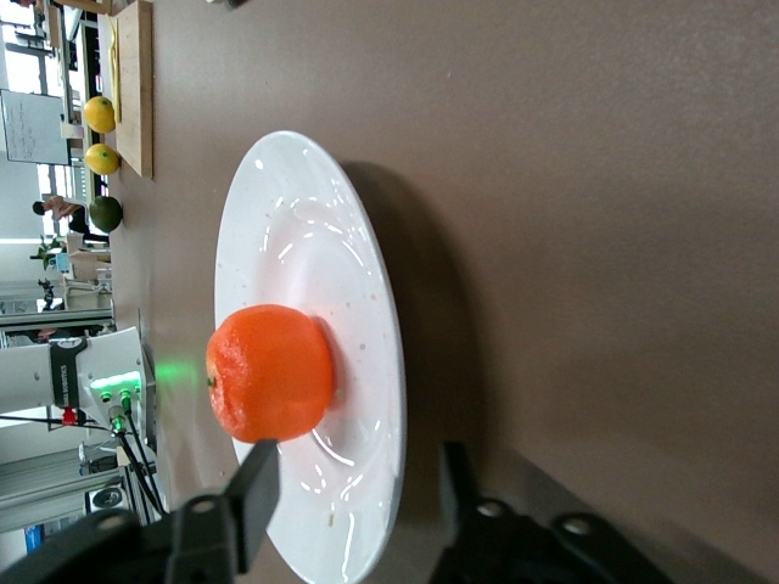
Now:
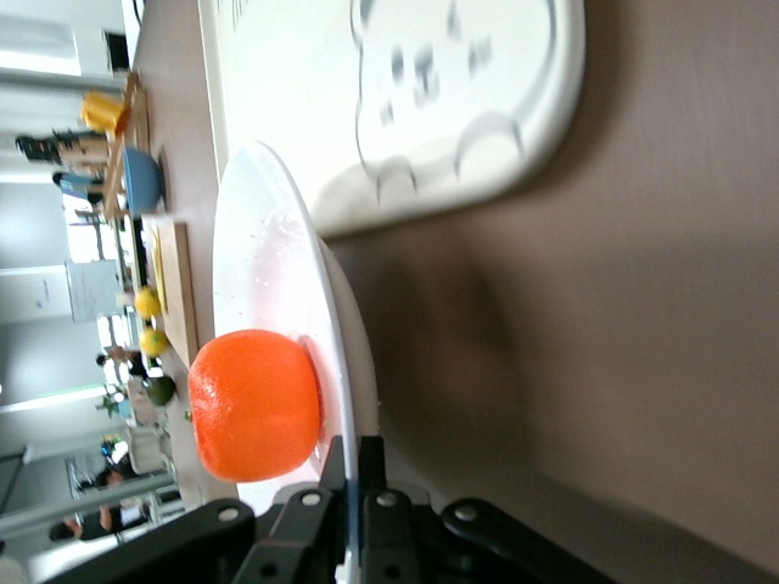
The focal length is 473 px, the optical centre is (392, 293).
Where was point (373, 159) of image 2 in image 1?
out of view
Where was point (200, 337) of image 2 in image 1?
[156, 138]
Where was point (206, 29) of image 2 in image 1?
out of view
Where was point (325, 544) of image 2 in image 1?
on the gripper
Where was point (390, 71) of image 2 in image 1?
out of view
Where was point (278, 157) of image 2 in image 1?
out of view
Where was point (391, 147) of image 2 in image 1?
out of view
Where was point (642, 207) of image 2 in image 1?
out of view
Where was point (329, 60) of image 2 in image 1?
out of view
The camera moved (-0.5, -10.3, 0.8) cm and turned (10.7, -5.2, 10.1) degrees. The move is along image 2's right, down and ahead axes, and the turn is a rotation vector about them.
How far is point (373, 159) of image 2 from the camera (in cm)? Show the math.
Match in image 1: out of view, so can't triangulate
Estimated depth ≈ 21.3 cm
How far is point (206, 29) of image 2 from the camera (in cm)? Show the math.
Match in image 1: out of view, so can't triangulate
Estimated depth ≈ 42.9 cm
